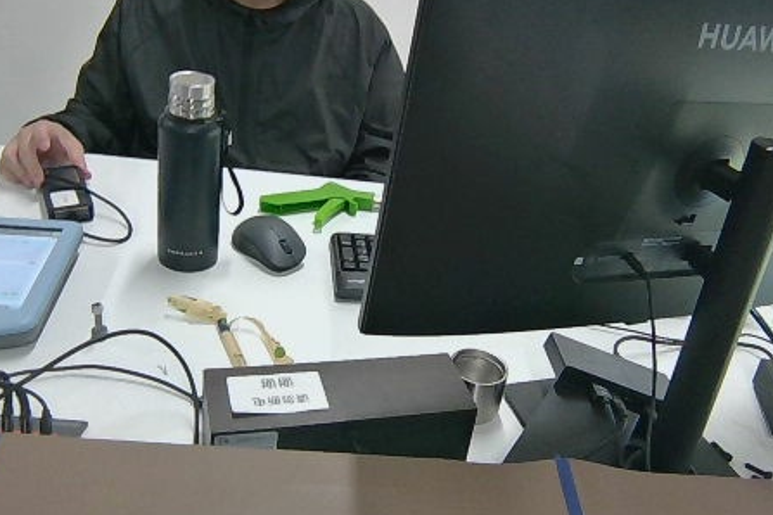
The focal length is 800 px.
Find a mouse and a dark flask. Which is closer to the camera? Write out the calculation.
Mouse: at (267, 239), depth ~ 97.8 cm
Dark flask: at (191, 125), depth ~ 86.5 cm
Depths: 86.5 < 97.8
Closer to the camera: dark flask
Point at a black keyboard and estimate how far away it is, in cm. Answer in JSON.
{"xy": [351, 247], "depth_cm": 100.5}
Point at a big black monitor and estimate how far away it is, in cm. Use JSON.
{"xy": [594, 90], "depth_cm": 57.8}
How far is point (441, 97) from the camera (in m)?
0.547
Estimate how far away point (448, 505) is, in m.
0.539
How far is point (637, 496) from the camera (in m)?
0.569
